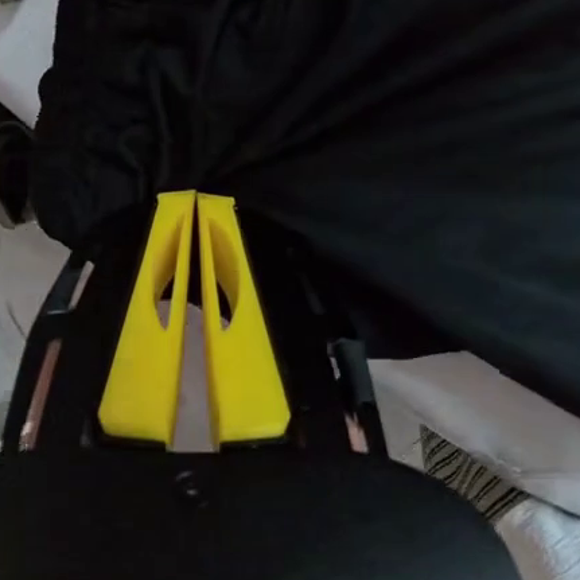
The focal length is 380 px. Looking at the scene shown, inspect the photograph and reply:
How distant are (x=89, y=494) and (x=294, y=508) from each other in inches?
1.19

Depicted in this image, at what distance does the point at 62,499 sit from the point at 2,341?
2.356 m

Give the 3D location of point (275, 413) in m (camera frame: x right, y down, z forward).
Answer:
(-0.002, 0.023, 0.072)

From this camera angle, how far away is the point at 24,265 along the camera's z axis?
1.494m

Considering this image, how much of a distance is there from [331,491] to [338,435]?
0.55 inches

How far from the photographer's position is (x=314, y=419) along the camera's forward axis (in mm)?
72

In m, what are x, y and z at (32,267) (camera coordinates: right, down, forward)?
(-1.166, -0.054, 1.476)

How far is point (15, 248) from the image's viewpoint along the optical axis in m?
1.487

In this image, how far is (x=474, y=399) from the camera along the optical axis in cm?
21.5

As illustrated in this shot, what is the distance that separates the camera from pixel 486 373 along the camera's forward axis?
0.208m

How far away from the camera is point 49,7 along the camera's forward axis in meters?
0.176

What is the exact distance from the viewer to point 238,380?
0.075 meters

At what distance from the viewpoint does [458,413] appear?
0.222 meters

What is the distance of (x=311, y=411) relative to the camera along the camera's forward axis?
0.240 feet

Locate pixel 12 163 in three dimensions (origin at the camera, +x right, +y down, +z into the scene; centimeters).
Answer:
(-81.5, -34.3, 86.9)
